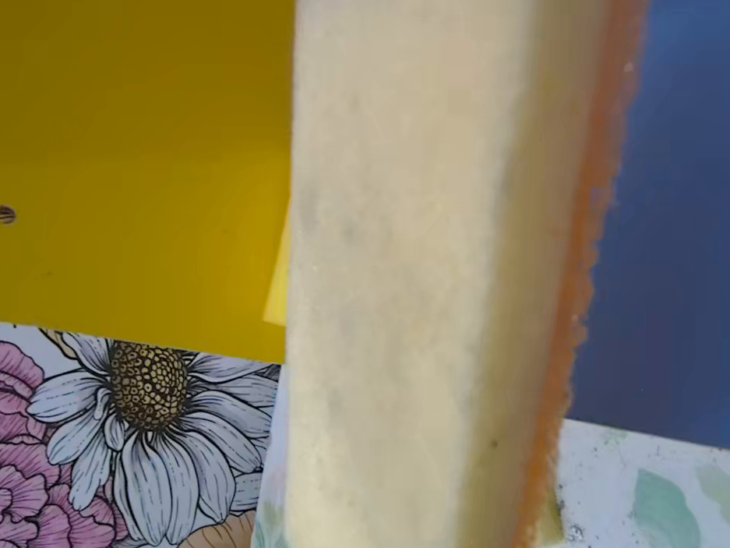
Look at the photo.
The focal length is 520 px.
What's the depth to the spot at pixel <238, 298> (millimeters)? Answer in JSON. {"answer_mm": 260}
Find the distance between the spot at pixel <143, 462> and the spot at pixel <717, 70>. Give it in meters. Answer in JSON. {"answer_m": 0.646}
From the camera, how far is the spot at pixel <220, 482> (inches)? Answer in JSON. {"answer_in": 25.9}
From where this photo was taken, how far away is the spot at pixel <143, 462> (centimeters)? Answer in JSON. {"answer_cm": 62.1}
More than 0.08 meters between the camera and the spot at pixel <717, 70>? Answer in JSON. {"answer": true}
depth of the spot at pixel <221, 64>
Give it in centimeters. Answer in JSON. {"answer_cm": 26.2}
